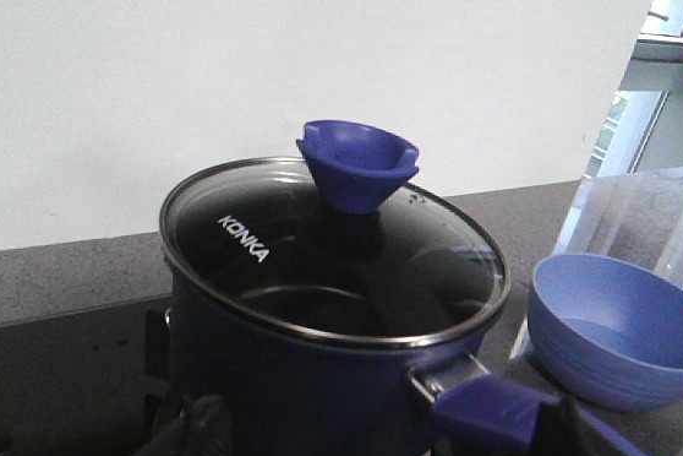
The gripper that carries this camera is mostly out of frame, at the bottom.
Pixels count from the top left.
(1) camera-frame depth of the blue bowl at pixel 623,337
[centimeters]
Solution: 51.7 cm
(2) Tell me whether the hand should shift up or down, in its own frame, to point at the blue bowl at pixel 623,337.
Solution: down
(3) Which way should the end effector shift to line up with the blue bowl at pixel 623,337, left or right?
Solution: right
